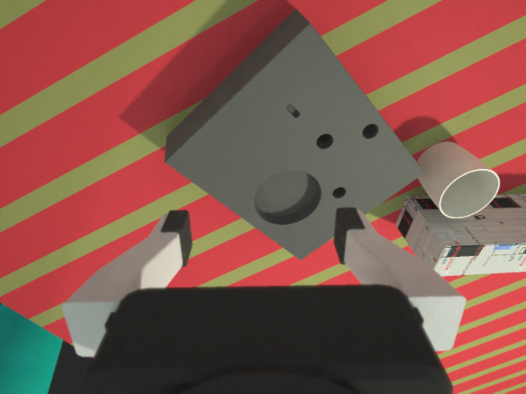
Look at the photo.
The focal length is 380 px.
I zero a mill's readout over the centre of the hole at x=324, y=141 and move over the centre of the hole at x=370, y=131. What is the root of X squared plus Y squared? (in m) 0.03
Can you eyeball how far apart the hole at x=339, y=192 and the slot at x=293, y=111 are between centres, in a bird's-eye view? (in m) 0.08
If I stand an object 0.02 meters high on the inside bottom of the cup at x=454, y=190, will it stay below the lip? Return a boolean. True
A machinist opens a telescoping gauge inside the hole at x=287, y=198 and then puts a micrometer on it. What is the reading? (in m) 0.05
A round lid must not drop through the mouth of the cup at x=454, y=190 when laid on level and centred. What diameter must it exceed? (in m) 0.05
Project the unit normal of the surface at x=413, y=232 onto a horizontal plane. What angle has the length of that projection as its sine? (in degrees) 90
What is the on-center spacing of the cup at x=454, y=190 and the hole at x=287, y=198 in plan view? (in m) 0.14
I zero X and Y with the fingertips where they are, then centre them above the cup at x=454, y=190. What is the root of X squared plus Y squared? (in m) 0.19
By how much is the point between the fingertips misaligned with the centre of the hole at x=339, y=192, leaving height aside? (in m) 0.10
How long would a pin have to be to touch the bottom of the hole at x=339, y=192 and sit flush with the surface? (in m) 0.01
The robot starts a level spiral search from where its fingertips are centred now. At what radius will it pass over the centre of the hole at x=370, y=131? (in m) 0.09
